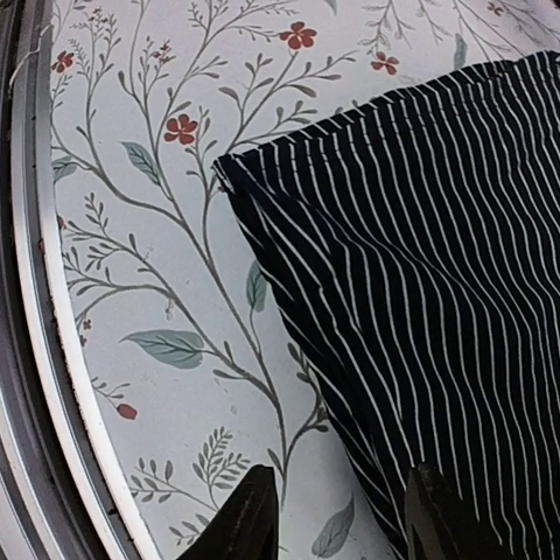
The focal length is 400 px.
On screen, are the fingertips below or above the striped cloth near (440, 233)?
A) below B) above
A)
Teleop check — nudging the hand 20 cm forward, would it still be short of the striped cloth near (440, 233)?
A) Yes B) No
B)
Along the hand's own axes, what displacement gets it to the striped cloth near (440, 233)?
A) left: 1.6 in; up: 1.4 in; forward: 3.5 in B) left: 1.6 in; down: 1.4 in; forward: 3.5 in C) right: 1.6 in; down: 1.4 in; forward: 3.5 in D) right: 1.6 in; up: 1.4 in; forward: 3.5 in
D)
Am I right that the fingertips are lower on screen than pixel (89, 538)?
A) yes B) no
B)
